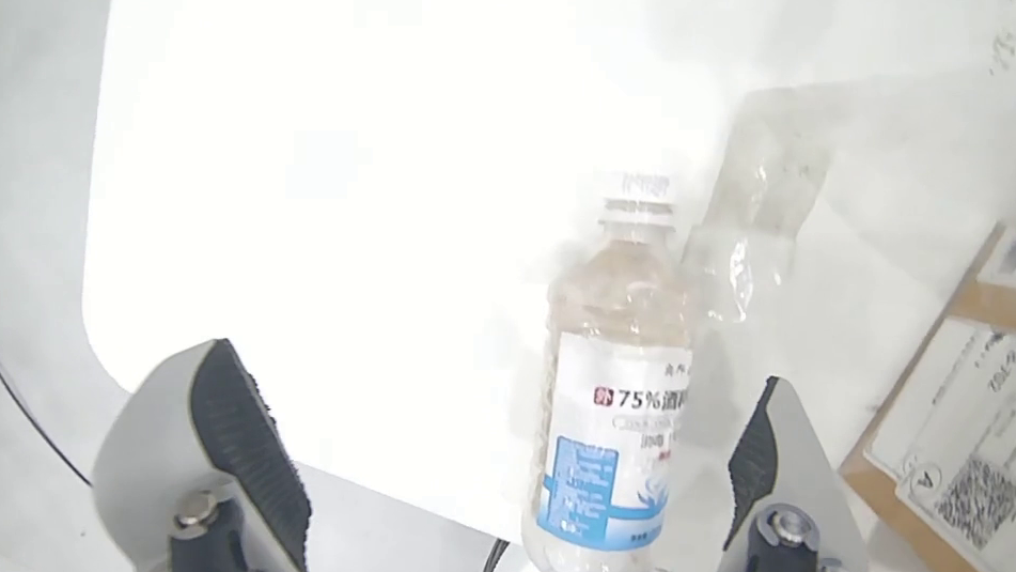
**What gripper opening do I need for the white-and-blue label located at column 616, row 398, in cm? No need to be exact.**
around 5 centimeters

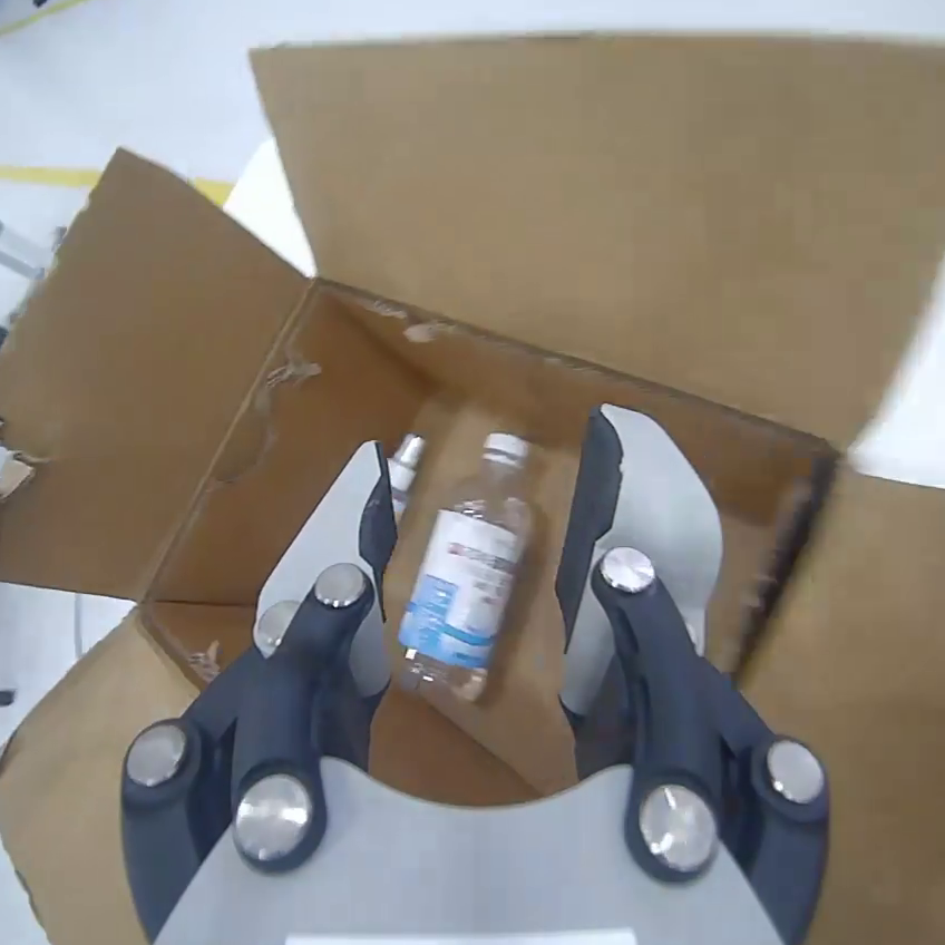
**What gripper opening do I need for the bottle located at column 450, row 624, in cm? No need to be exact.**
around 6 centimeters

